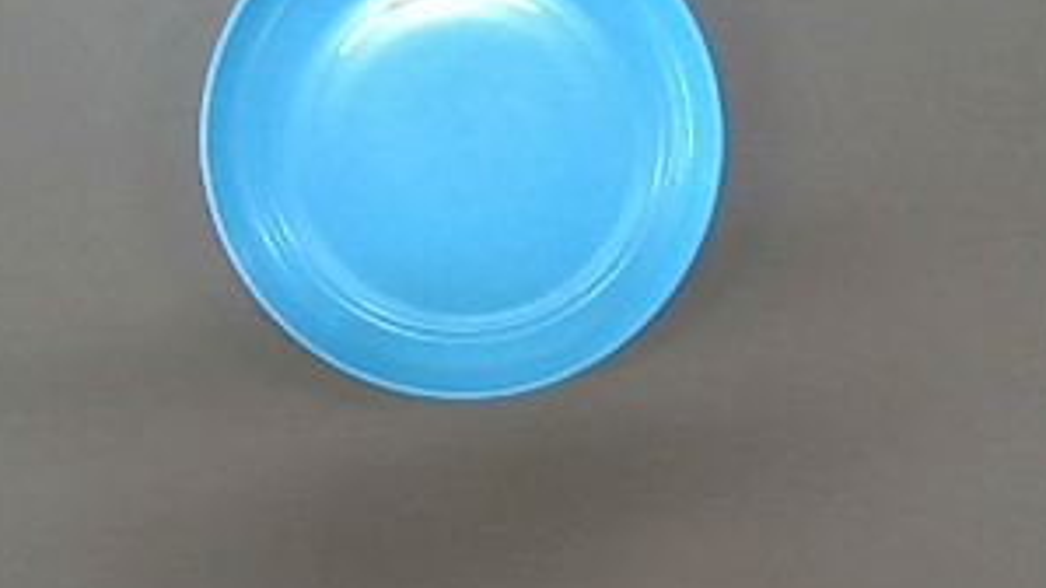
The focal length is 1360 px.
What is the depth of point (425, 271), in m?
0.539
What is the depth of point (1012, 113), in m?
0.544
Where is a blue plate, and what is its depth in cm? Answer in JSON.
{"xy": [460, 113], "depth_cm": 53.0}
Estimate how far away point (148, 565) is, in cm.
57.0
